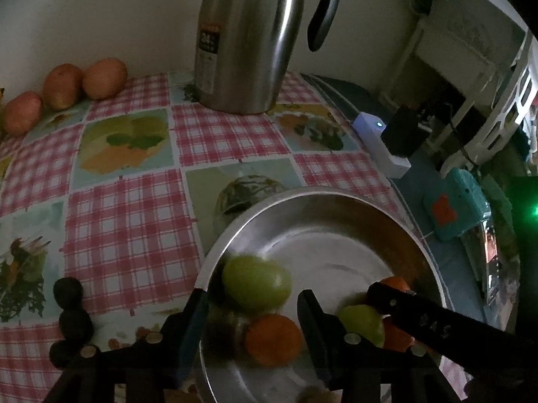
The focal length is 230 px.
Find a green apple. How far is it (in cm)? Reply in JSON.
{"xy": [256, 282], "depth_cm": 13.1}
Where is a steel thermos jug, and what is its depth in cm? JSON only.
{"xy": [246, 40], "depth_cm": 19.0}
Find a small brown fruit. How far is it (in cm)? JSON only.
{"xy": [316, 402], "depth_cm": 12.4}
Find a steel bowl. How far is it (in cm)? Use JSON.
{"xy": [321, 198], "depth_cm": 19.1}
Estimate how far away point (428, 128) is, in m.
0.211
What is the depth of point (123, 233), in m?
0.174
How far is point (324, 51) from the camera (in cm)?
35.6
